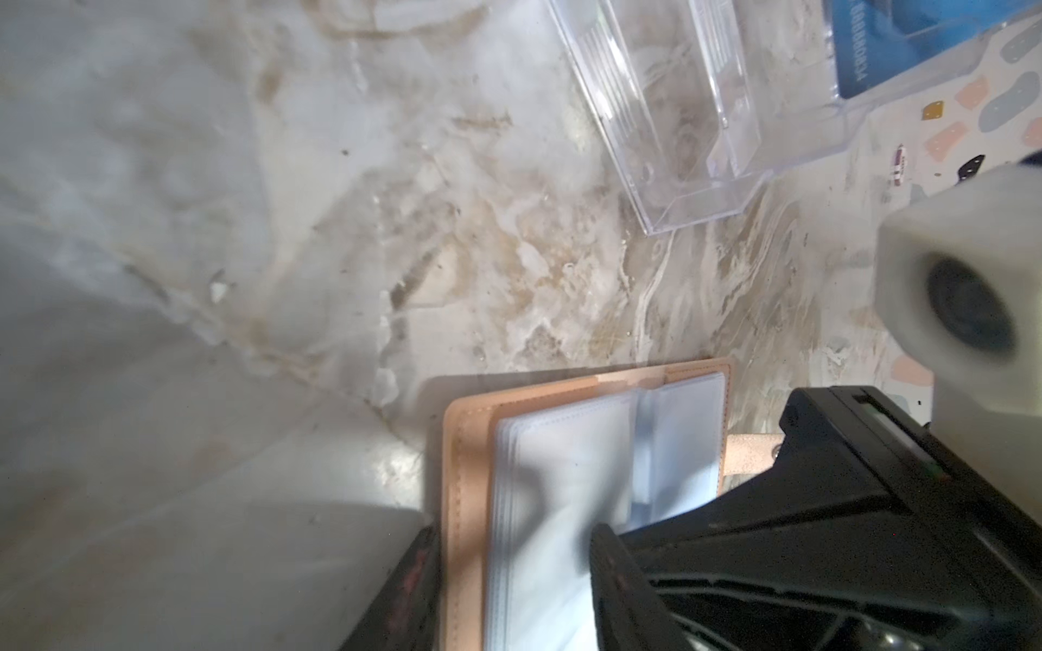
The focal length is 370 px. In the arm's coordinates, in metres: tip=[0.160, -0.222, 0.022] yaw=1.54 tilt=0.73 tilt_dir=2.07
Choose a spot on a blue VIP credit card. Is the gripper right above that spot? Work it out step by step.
Blue VIP credit card: pixel (888, 34)
Where the gripper would land: (490, 535)
Offset right in the picture ≈ 0.103 m
Offset up in the picture ≈ 0.131 m
Picture right, in the arm's axes = (cos(yaw), sin(yaw)) = (cos(1.54), sin(1.54)) = (0.031, 1.000)
Picture up, in the arm's axes = (-sin(yaw), cos(yaw)) = (-1.000, 0.031)
Move = offset right × picture right + offset up × picture up = 0.103 × (0.031, 1.000) + 0.131 × (-1.000, 0.031) = (-0.128, 0.107) m
Goal = tip + move = (0.160, -0.222) + (-0.128, 0.107) = (0.032, -0.115) m
Length of the move = √((-0.128)² + 0.107²) = 0.167 m
Lined up (within 0.02 m)? 0.167 ≥ 0.02, so no
